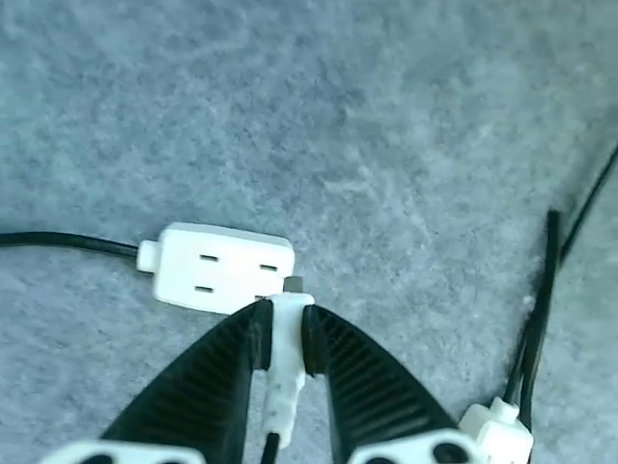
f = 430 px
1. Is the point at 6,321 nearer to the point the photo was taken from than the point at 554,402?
Yes
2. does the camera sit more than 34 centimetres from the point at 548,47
No
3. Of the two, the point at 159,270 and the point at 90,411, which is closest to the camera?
point at 159,270
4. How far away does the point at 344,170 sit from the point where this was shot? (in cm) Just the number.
17.0
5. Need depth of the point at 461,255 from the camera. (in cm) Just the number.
18.6
